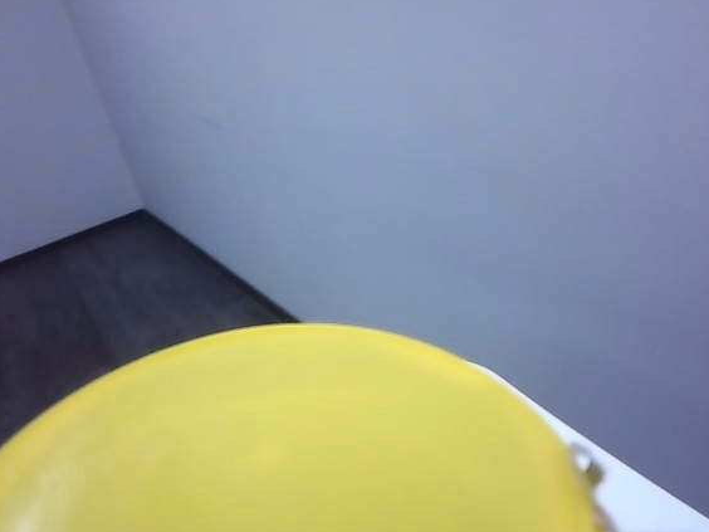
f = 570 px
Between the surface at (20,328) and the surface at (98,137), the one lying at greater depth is the surface at (98,137).
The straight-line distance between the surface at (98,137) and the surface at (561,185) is 278.1cm.
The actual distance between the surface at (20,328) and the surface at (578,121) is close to 259.4cm.
